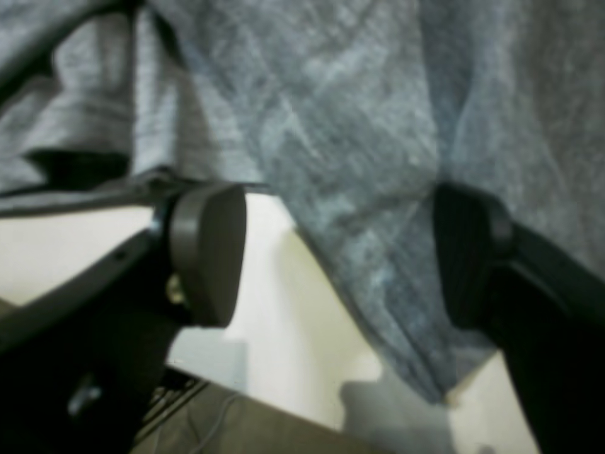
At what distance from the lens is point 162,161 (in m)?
0.153

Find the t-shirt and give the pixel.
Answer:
(372,94)

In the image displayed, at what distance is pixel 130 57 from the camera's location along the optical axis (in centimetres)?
16.4

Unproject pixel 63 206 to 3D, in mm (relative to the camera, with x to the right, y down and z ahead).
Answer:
(-115, -10, 179)

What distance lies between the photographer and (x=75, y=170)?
176mm

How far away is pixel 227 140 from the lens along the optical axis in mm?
163

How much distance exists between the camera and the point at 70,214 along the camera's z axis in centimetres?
18.0

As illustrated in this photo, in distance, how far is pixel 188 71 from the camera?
165 mm

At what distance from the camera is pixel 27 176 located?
173 mm

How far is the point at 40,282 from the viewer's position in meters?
0.184
